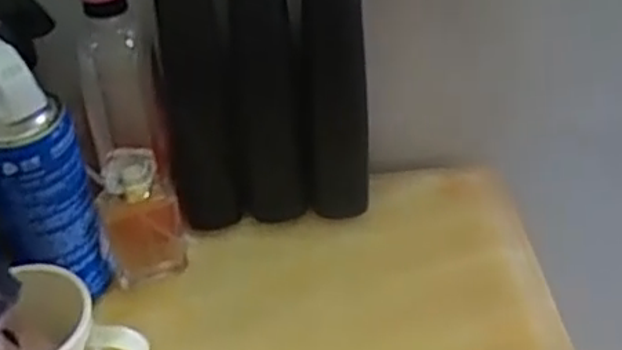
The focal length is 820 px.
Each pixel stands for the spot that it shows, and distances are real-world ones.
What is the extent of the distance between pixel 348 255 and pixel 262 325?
0.08m

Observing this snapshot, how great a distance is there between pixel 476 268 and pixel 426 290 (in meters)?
0.04

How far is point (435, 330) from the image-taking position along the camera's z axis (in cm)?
59.9

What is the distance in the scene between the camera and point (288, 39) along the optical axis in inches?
23.82

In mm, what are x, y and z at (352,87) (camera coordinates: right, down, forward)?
(32, -68, 635)

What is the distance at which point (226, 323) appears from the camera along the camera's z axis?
1.981 feet

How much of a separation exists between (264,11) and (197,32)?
2.02 inches

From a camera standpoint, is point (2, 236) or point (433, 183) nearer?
point (2, 236)

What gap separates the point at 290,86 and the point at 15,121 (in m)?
0.21

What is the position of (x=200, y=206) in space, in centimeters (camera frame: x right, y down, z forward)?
(-8.7, 2.4, 65.6)

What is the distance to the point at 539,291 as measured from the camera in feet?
2.02

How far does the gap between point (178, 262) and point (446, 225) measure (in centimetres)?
20.9

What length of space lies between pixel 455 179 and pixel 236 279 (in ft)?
0.68

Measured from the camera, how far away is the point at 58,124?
20.73 inches

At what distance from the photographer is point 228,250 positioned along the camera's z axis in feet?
2.11

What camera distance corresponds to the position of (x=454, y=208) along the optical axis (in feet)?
2.19

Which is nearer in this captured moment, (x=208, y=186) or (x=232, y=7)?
(x=232, y=7)

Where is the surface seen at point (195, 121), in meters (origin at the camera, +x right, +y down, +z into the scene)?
(-0.089, -0.041, 0.638)

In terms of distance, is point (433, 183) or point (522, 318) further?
point (433, 183)

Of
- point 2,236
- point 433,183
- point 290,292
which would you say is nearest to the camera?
point 2,236

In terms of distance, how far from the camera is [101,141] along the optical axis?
62.0 cm

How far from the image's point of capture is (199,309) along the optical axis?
609 mm

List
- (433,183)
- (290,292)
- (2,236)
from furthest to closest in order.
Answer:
(433,183), (290,292), (2,236)
